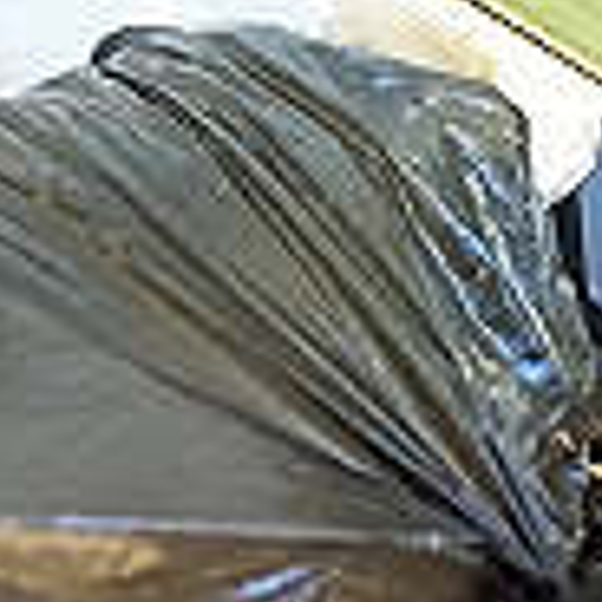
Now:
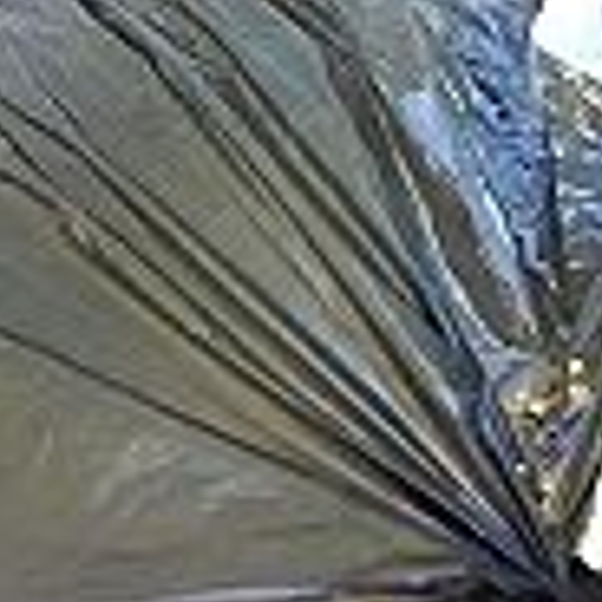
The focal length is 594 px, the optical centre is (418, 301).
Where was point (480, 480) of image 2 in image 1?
moved
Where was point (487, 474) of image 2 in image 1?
moved
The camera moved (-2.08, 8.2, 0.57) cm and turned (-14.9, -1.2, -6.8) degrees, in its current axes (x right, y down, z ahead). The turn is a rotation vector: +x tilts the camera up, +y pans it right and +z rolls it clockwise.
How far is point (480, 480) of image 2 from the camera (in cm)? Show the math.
In image 1: it moved, so can't triangulate
Depth by eye ≈ 11.9 cm
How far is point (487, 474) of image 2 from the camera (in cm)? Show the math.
In image 1: it moved, so can't triangulate
Depth by eye ≈ 11.9 cm
